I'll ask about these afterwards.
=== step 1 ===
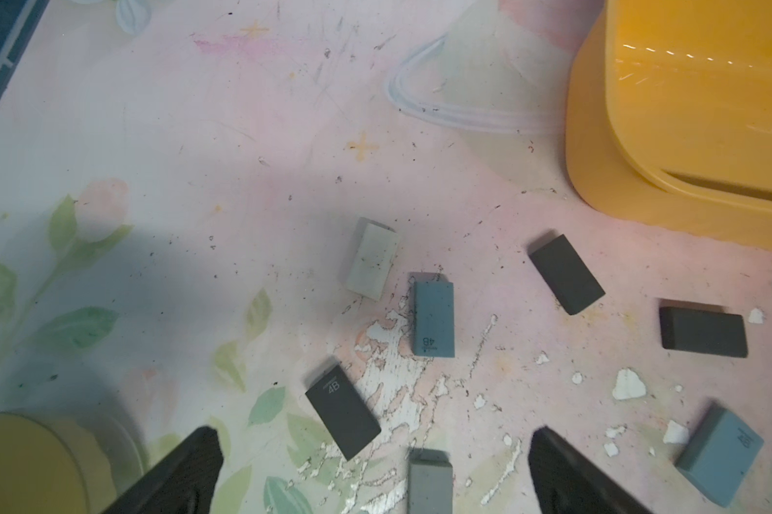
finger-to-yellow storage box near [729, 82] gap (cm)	35.1
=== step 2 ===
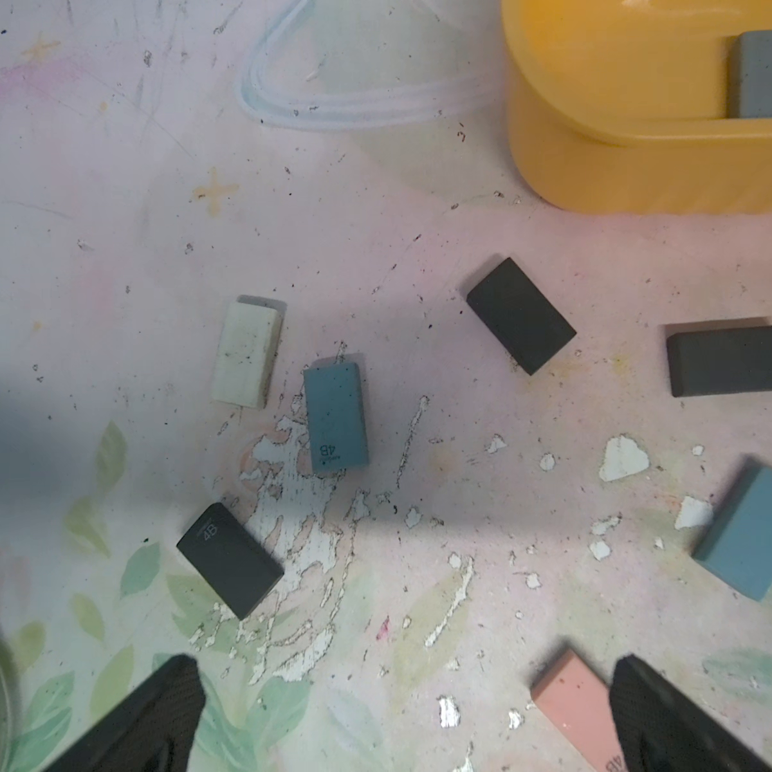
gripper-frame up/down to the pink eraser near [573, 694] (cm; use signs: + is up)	-8.6
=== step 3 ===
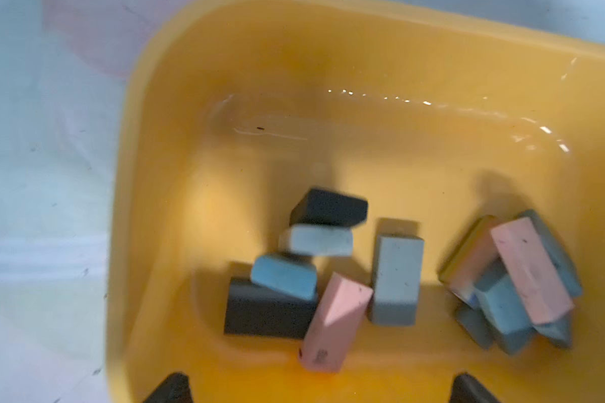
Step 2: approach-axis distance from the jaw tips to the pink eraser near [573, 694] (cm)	4.3
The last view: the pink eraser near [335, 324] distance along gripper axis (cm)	5.4
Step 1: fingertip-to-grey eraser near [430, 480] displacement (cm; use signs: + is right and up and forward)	[2.9, -11.0, 4.5]
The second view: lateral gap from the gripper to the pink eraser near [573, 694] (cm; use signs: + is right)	6.5
